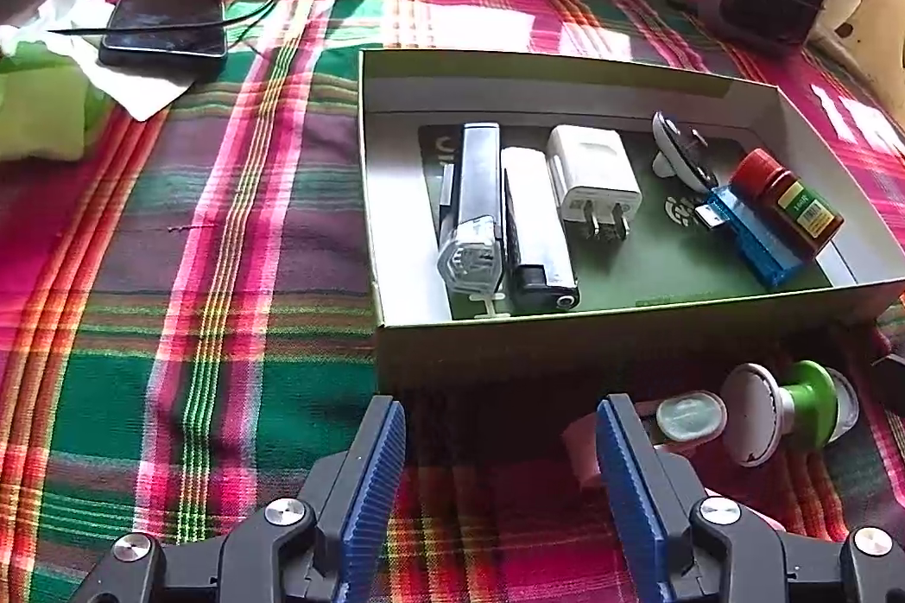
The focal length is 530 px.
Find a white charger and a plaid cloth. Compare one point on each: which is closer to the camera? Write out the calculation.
White charger: pixel (593, 183), depth ~ 20.6 cm
Plaid cloth: pixel (153, 377), depth ~ 14.4 cm
Depths: 14.4 < 20.6
Answer: plaid cloth
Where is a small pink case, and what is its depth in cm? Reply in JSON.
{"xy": [688, 416], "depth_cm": 14.7}
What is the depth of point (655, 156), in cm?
26.2
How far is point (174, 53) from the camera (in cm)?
22.6
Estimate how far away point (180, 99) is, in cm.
23.1
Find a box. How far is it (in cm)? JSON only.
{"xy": [636, 321], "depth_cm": 15.3}
